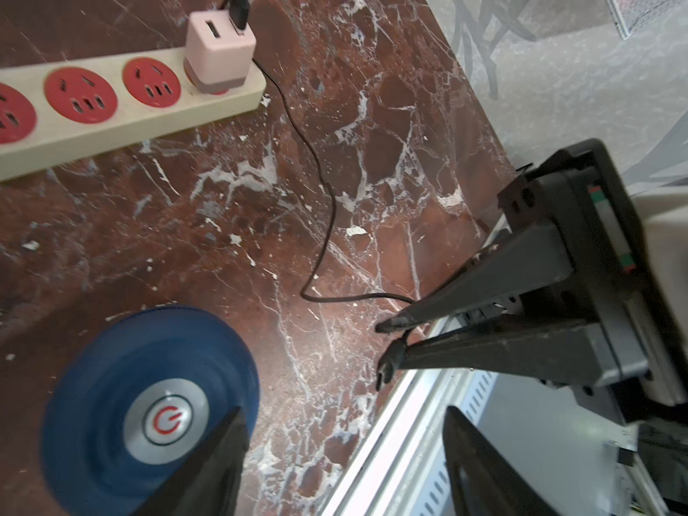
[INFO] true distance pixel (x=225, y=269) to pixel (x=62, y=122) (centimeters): 14
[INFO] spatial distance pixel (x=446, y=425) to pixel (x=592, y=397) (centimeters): 8
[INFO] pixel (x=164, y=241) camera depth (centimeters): 23
